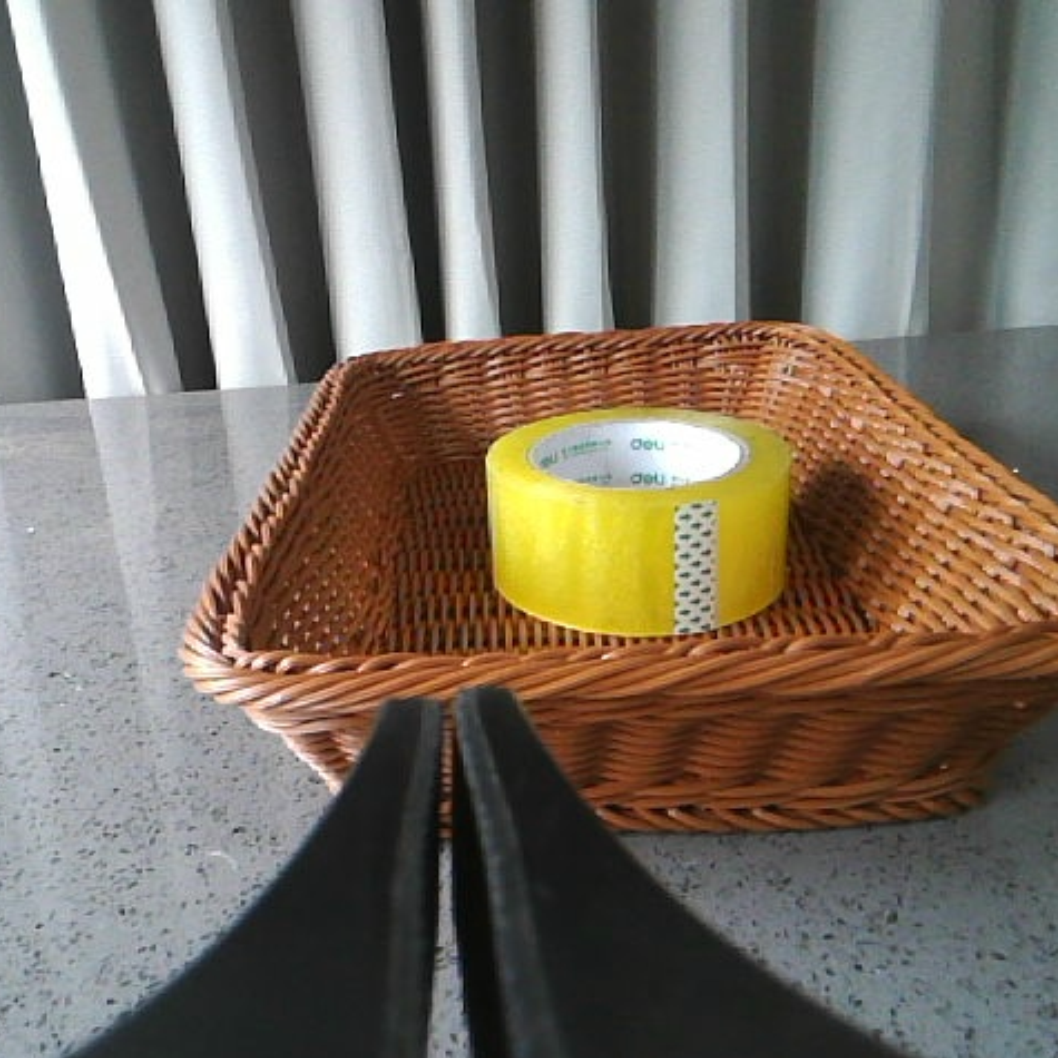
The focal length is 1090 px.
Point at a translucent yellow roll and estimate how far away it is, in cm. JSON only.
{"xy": [635, 517], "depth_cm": 35.0}
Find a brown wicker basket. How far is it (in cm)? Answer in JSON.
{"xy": [947, 606], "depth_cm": 33.7}
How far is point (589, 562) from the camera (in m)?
0.36
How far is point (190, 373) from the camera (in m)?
0.80
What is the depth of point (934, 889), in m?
0.27
